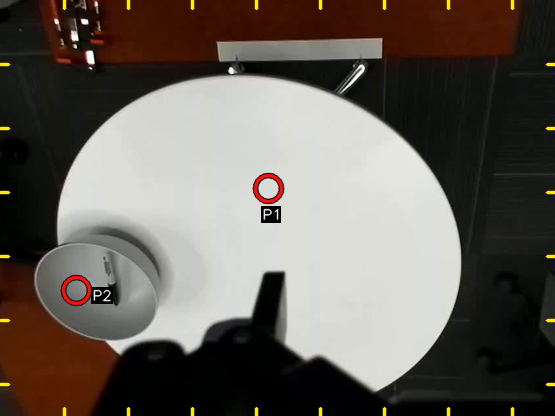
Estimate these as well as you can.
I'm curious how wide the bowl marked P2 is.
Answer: 18.6 centimetres.
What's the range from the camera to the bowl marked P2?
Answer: 74.2 centimetres.
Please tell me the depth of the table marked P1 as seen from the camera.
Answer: 65.4 centimetres.
